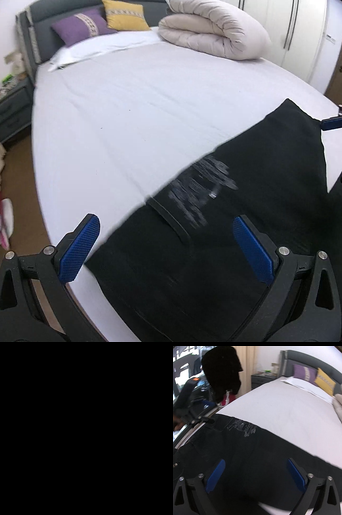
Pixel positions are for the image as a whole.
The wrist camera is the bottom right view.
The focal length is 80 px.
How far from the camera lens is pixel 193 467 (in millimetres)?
177

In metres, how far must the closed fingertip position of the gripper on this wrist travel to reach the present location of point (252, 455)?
0.108

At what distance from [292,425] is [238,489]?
302 millimetres

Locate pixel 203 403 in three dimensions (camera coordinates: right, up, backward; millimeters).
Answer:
(-219, 113, -262)

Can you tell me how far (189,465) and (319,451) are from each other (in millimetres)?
474

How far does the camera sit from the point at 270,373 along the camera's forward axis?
1.379 metres

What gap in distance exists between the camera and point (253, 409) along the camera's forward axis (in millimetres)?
376

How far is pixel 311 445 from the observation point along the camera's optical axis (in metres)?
0.252

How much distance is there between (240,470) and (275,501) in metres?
0.131

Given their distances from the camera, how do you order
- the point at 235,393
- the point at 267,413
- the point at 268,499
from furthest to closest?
1. the point at 235,393
2. the point at 267,413
3. the point at 268,499

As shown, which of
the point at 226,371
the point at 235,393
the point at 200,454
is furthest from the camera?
the point at 235,393

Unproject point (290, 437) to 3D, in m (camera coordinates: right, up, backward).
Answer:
(0.123, -0.024, -0.278)

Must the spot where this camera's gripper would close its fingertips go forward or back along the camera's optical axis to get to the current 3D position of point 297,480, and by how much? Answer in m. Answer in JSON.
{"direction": "back", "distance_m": 0.055}

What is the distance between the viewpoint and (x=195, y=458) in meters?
0.199

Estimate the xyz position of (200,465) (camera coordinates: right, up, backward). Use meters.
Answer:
(-0.181, -0.106, -0.189)

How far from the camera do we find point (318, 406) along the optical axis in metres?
0.479

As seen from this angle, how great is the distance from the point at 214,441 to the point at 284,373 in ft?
5.644

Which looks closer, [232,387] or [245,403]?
[245,403]

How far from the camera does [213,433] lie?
0.275 metres

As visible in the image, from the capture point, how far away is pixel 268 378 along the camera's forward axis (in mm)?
1277

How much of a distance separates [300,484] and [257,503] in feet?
0.496

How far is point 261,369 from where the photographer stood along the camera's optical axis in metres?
1.519

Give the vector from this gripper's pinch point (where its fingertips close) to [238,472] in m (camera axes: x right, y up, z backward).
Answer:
(-0.050, -0.068, -0.066)

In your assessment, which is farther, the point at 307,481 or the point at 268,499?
the point at 268,499

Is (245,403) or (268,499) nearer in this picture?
(268,499)

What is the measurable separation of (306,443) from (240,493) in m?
0.273

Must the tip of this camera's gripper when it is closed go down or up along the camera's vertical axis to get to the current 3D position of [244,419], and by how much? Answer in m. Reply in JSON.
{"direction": "up", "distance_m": 0.090}
